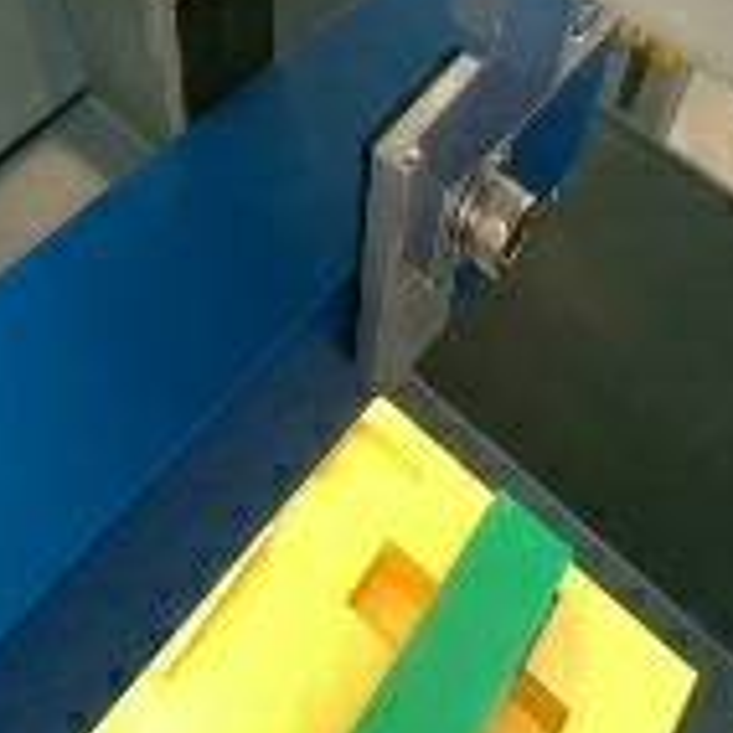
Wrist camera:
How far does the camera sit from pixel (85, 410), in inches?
4in.

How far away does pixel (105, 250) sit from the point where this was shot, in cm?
13cm.

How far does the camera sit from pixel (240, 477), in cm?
13cm.

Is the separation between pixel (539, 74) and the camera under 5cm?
No.

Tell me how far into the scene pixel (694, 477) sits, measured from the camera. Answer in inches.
16in.

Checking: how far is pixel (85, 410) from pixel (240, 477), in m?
0.03m.

